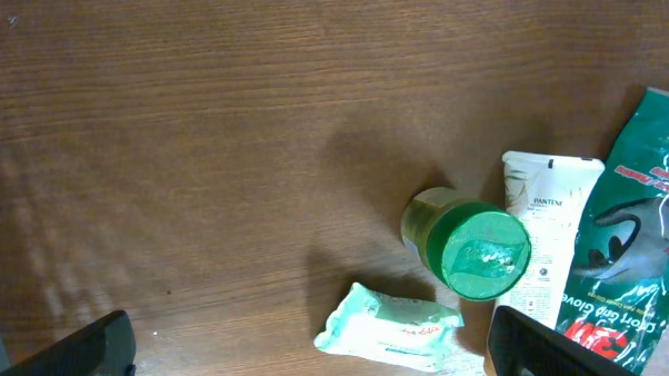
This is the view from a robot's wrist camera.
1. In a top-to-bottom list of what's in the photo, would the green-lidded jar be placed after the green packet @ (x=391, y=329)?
No
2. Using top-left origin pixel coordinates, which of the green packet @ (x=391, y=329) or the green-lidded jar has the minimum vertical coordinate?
The green-lidded jar
